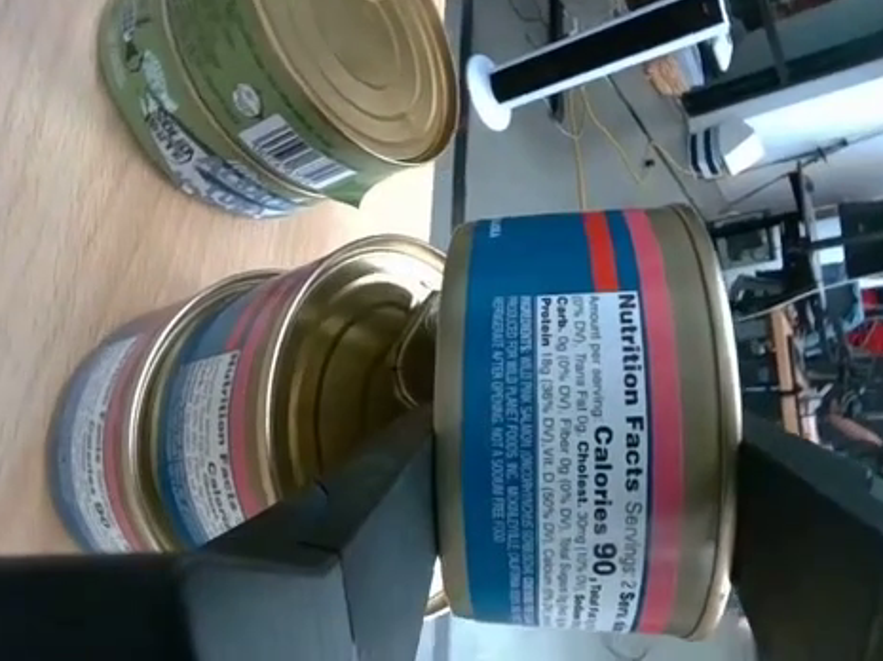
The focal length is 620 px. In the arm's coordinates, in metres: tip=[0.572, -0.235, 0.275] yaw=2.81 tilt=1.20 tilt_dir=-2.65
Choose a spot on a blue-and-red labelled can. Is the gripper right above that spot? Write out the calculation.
Blue-and-red labelled can: at (583, 418)
Where the gripper would land: (155, 471)
Offset right in the image ~ -0.019 m, after correcting for the viewing angle (in raw pixels, the point is right of the landing spot)
Offset up in the image ~ -0.003 m
Image right, in the arm's axes = (cos(yaw), sin(yaw)) = (cos(2.81), sin(2.81)) = (-0.946, 0.326)
Image up, in the arm's axes = (-sin(yaw), cos(yaw)) = (-0.326, -0.946)
Move = offset right * image right + offset up * image up = -0.019 * (-0.946, 0.326) + (-0.003) * (-0.326, -0.946) = (0.019, -0.003) m
Goal = tip + move = (0.572, -0.235) + (0.019, -0.003) = (0.591, -0.238) m
Length of the move = sqrt(0.019**2 + (-0.003)**2) = 0.019 m
Lined up (within 0.02 m)? 0.019 < 0.02, so yes
